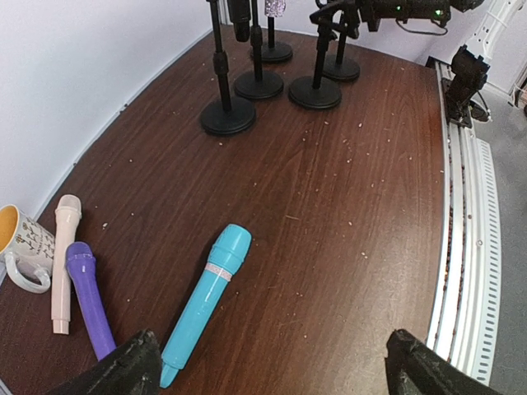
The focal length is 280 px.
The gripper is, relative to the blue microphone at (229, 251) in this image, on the right.
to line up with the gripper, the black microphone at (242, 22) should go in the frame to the right.
